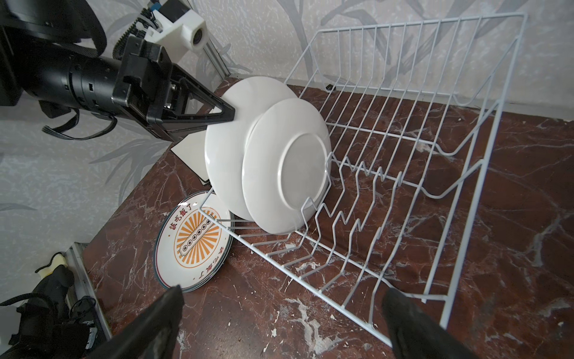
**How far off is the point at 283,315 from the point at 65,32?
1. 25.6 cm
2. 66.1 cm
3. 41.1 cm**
3

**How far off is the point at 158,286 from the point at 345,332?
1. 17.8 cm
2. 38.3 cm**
2

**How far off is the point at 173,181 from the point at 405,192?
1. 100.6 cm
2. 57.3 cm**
2

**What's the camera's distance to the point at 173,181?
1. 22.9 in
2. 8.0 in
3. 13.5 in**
1

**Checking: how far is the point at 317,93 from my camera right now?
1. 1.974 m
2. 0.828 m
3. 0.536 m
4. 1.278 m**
3

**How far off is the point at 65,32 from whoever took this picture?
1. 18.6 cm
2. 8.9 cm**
1

